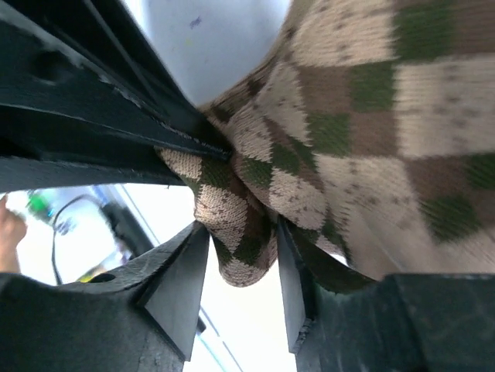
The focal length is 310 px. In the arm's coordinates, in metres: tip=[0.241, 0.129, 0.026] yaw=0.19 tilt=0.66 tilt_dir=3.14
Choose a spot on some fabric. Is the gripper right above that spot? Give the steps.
Fabric: at (360, 131)
Spot straight below the gripper: (243, 222)
Error right in the image ≈ 0.043 m
Error up in the image ≈ 0.068 m
Image right, in the arm's axes = (cos(yaw), sin(yaw)) = (cos(0.19), sin(0.19)) = (0.982, 0.189)
Image up, in the arm's axes = (-sin(yaw), cos(yaw)) = (-0.189, 0.982)
Move = error right * image right + error up * image up = 0.043 * (0.982, 0.189) + 0.068 * (-0.189, 0.982) = (0.029, 0.075) m
Goal = tip + move = (0.241, 0.129) + (0.029, 0.075) = (0.270, 0.204) m
Distance to move = sqrt(0.029^2 + 0.075^2) = 0.080 m
Lined up (within 0.02 m)? 0.080 >= 0.02, so no
